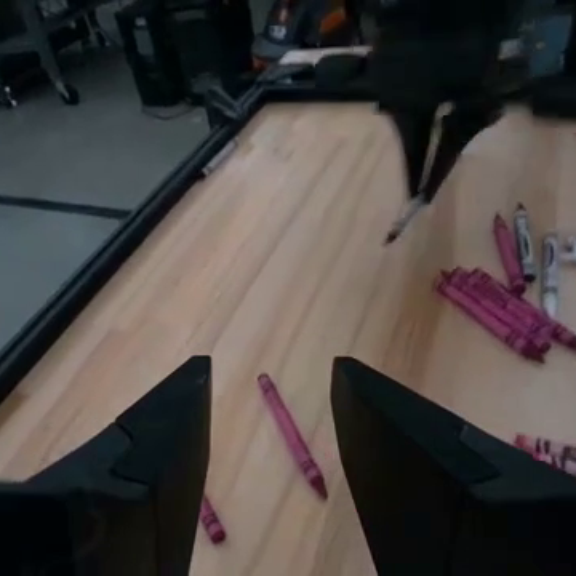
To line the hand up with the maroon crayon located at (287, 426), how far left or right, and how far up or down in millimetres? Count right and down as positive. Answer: (24, 126)
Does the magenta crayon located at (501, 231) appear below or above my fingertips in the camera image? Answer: above
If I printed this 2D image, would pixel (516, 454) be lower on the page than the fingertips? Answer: yes
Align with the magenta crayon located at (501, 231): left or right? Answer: right
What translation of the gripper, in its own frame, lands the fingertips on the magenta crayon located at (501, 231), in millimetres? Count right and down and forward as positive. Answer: (200, 36, 297)
